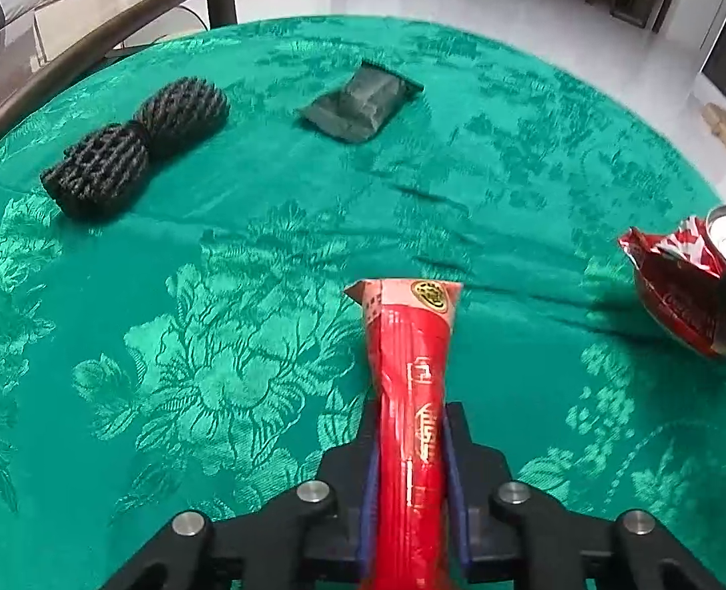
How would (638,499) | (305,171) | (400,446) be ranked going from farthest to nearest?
(305,171), (638,499), (400,446)

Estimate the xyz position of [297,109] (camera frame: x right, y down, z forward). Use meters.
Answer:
(-0.048, -0.127, 0.259)

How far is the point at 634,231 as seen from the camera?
14.1cm

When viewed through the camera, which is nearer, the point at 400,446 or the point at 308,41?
the point at 400,446

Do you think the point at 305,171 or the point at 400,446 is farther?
the point at 305,171

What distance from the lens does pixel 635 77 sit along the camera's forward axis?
5.191ft

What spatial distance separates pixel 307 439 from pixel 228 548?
0.075 metres

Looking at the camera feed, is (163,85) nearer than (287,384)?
No

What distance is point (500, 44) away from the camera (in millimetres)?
364

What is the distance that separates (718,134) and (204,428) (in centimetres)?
233.0

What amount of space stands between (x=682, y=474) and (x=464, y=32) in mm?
450

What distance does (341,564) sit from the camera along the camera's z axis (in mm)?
62

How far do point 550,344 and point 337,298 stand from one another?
0.092 m

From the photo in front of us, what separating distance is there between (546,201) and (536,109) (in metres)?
0.117

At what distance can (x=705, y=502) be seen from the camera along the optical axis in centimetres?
11.3

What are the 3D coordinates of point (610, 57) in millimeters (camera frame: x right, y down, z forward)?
(1331, -1353, 1699)

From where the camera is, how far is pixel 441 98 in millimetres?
274

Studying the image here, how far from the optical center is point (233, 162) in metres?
0.224

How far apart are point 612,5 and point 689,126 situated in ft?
7.538

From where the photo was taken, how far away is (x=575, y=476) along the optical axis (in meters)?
0.127

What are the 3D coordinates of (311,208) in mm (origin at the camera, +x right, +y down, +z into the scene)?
(-26, -43, 200)

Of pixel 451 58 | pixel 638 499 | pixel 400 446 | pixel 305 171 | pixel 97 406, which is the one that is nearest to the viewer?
pixel 400 446

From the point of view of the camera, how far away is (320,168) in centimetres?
22.0
